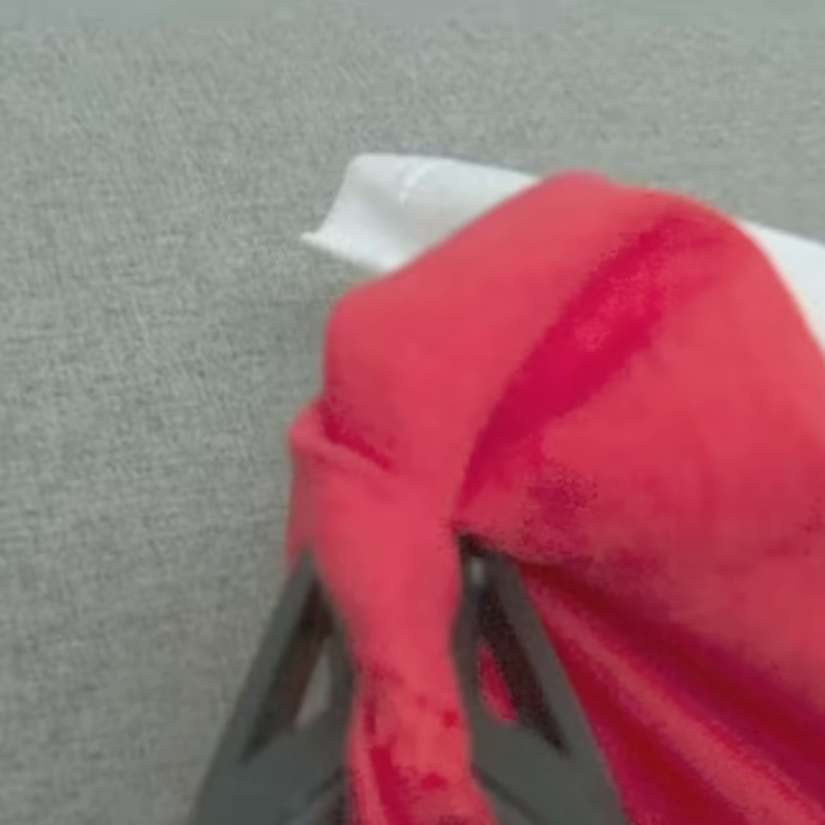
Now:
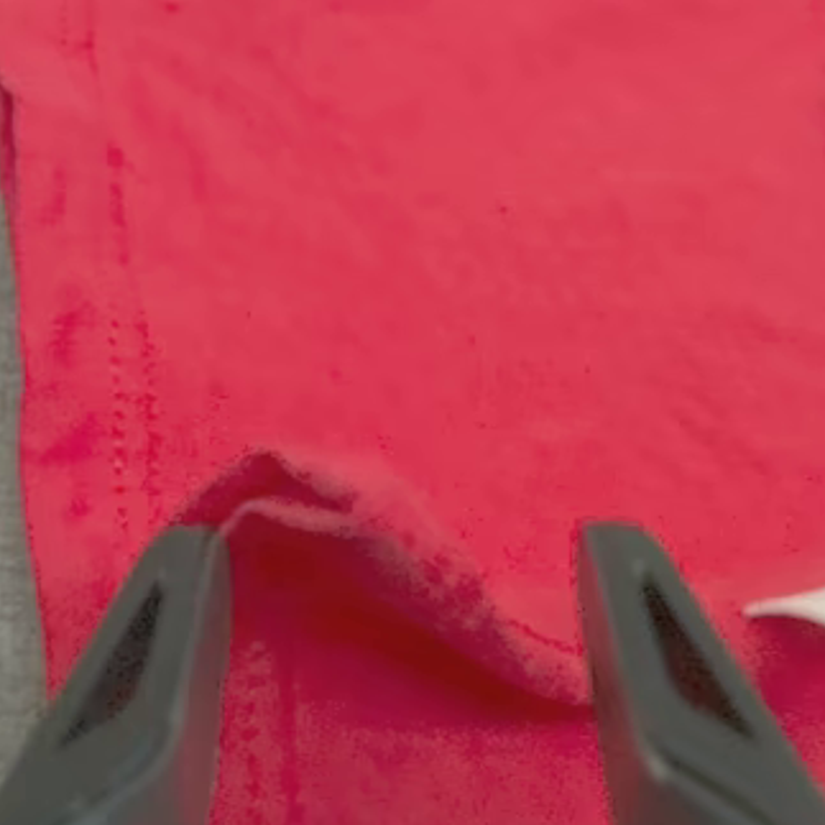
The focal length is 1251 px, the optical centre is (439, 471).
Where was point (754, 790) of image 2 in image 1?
on the gripper
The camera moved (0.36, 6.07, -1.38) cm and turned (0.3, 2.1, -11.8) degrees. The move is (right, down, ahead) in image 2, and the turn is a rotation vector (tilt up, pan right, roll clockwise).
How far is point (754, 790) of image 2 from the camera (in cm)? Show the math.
Same point in image 1: it moves with the camera, so can't triangulate
Depth ~ 8.0 cm
